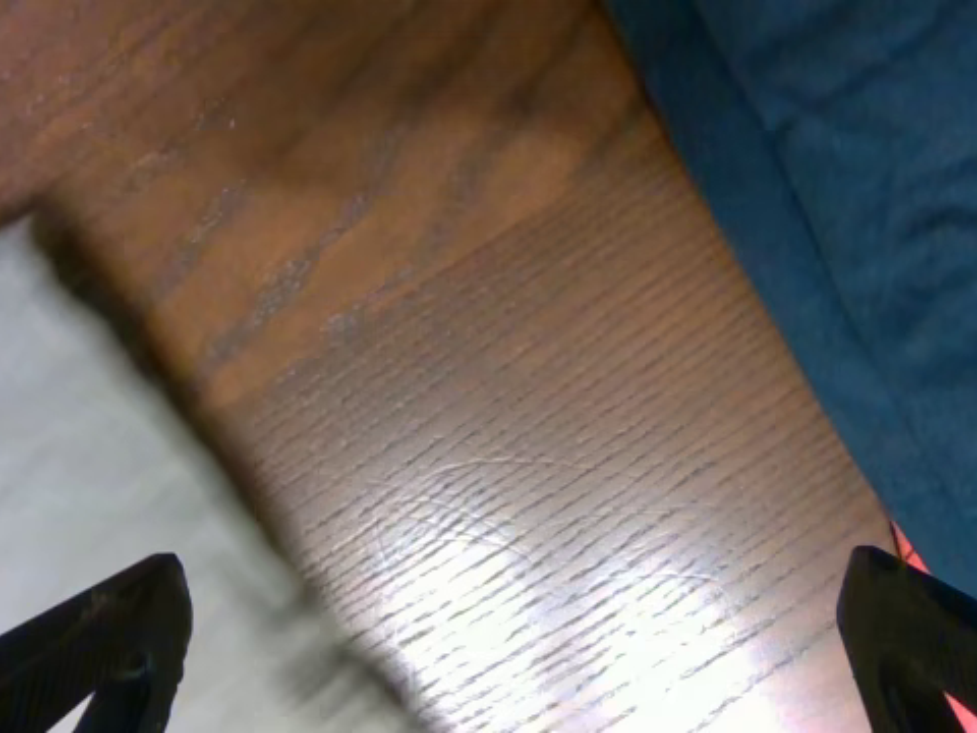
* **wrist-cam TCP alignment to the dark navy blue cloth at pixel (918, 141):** right 10 centimetres; up 5 centimetres
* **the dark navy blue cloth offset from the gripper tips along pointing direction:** 10 centimetres
